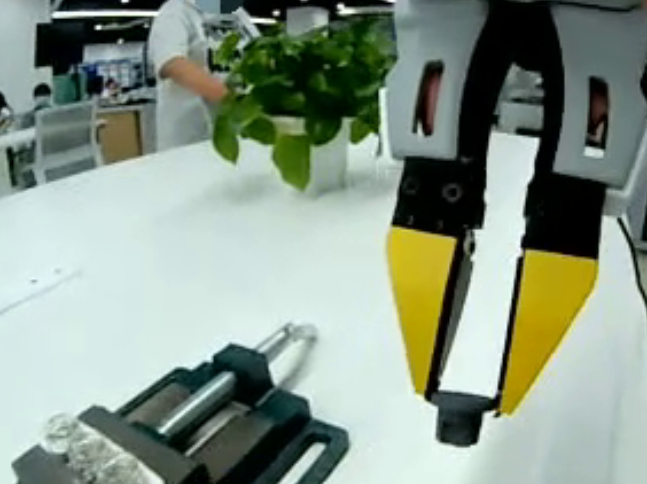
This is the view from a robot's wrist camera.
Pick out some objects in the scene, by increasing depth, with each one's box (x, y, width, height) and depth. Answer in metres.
green potted plant: [213, 18, 182, 175], 0.694 m
gray mesh chair: [34, 101, 67, 83], 2.610 m

